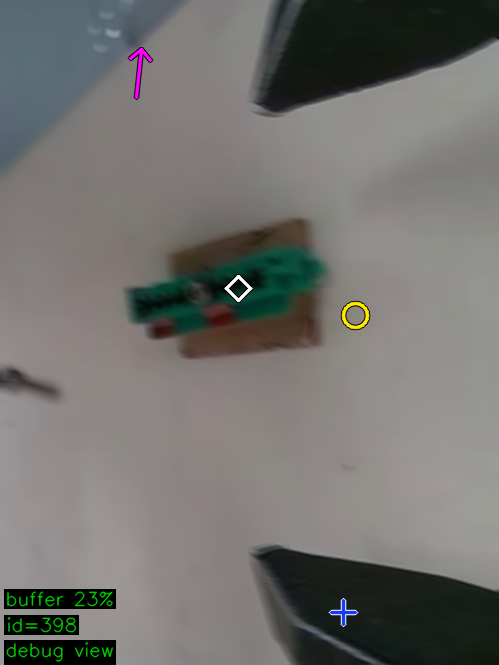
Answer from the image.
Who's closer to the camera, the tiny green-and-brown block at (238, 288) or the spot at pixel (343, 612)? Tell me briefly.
The spot at pixel (343, 612), by the look of it.
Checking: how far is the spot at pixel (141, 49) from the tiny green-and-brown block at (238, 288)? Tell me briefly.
76 mm
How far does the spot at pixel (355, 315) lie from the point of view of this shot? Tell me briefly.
It's about 136 mm away.
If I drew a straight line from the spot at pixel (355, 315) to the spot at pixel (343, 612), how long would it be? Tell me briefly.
The distance is about 73 mm.
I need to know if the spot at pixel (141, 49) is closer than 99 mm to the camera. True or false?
false
